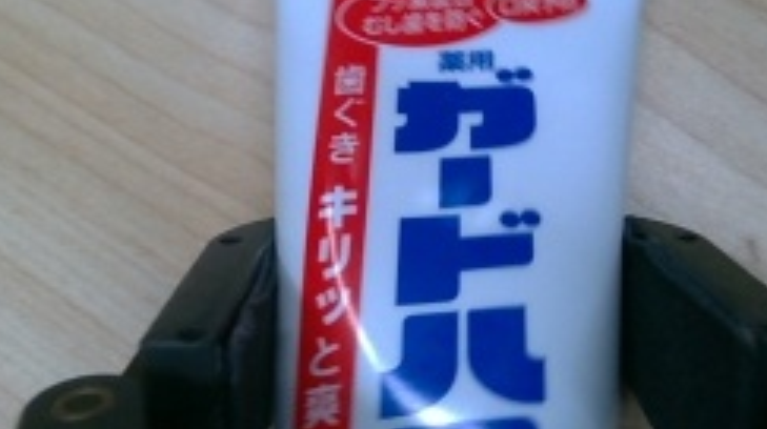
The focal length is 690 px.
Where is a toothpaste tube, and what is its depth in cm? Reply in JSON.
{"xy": [456, 235], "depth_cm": 8.2}
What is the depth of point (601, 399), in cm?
8.3
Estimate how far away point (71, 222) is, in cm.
11.3
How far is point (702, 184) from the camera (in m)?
0.115
